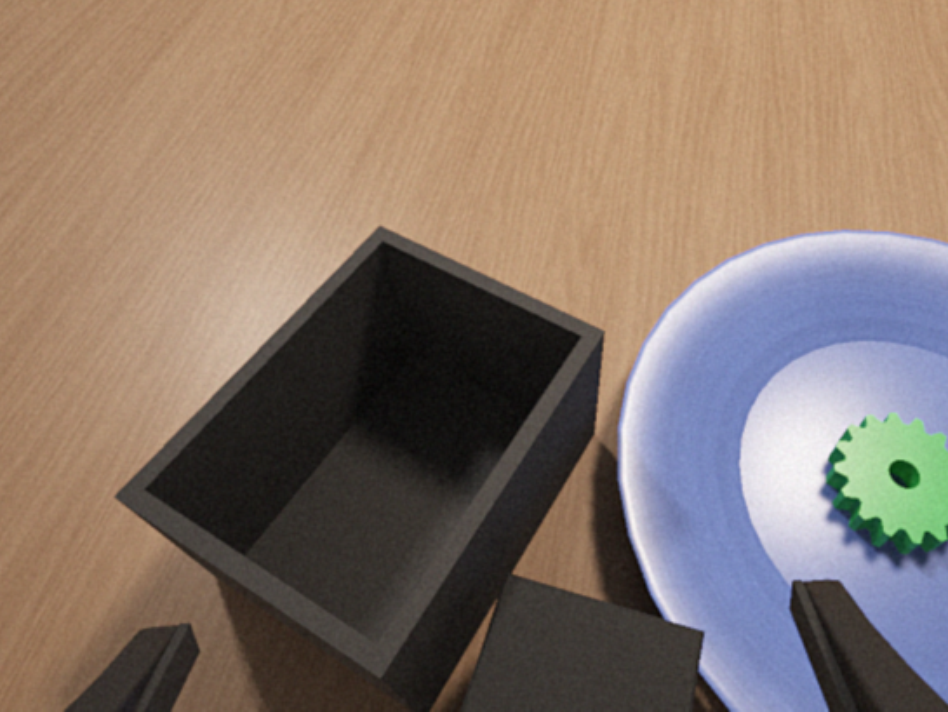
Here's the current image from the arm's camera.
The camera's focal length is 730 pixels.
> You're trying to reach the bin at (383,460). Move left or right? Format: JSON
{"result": "left"}
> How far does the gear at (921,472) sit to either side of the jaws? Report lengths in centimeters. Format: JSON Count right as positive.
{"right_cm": 14.4}
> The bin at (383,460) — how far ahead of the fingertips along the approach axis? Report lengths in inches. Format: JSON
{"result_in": 6.5}
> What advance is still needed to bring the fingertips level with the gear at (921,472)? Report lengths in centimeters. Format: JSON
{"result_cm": 14.3}
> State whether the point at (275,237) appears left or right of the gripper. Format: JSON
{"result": "left"}
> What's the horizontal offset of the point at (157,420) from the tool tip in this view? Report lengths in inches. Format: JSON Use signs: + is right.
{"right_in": -5.8}
